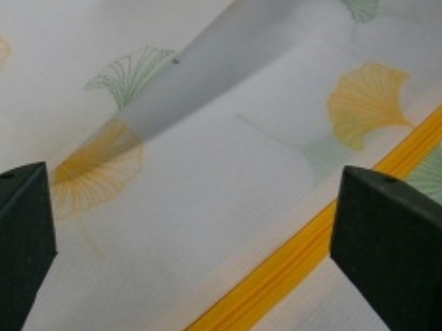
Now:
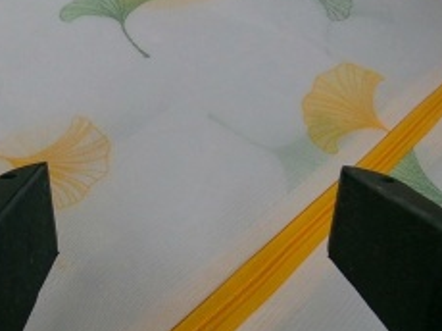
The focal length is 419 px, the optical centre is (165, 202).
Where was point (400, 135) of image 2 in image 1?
[426, 131]
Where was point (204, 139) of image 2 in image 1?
[232, 138]
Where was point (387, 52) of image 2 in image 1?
[413, 51]
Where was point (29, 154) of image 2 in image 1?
[68, 154]
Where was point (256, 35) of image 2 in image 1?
[282, 38]
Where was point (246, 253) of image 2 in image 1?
[273, 244]
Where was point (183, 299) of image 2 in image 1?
[212, 287]
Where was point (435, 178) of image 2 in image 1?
out of view
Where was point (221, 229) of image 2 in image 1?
[249, 223]
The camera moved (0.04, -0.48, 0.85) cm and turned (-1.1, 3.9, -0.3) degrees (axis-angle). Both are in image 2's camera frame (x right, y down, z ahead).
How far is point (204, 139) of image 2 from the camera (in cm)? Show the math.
Match in image 1: (232, 138)
Lens distortion: small
Without the rotation = (232, 138) rotated by (1.1, -3.9, 0.3) degrees = (204, 131)
Shift in y = 131 − 139 = -8 px, too small to triangulate
Depth by eye ≈ 16.4 cm
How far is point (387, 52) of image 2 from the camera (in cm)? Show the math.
Match in image 1: (413, 51)
Lens distortion: small
Without the rotation = (413, 51) rotated by (1.1, -3.9, 0.3) degrees = (378, 49)
Shift in x = 378 − 387 = -9 px, too small to triangulate
Depth by eye ≈ 19.8 cm
